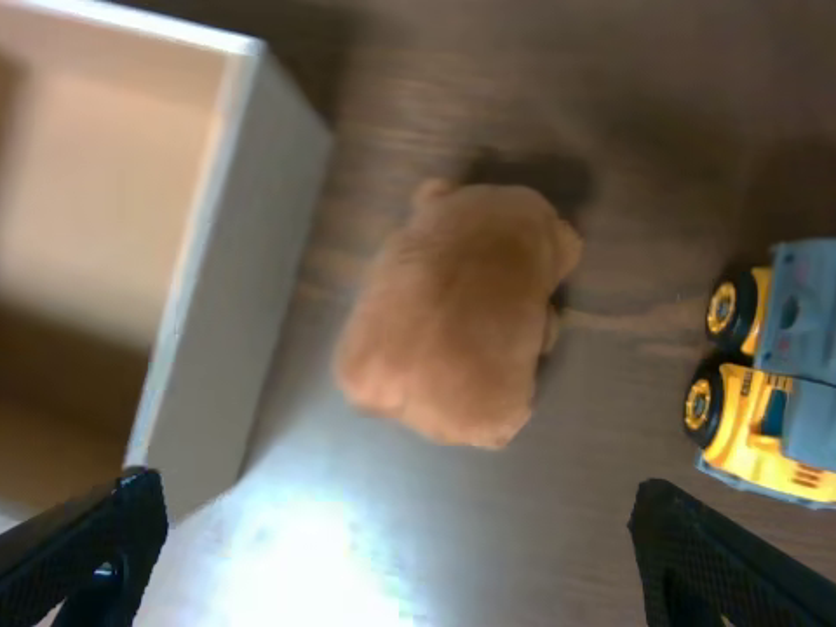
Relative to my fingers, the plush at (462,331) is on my right.
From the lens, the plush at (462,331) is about 0.196 metres away.
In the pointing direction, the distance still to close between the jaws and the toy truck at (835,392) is 0.085 metres.
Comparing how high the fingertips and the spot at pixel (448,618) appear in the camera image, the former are higher.
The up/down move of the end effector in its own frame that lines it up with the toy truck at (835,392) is 0.030 metres down.
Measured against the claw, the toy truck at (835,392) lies right.
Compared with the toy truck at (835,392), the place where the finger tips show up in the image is lower.
